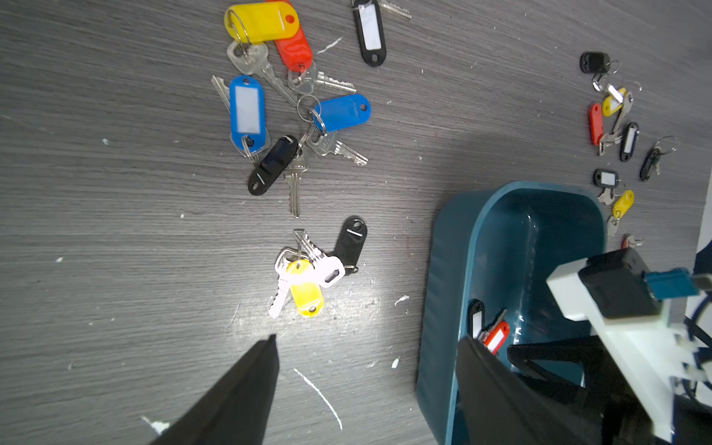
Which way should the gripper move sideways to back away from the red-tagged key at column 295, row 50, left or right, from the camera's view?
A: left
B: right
B: right
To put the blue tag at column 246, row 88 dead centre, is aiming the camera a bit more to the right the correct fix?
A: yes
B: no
B: no
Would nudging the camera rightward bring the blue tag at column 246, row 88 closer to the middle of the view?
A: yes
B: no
B: no
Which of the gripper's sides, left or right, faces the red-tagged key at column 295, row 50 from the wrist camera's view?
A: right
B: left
B: left
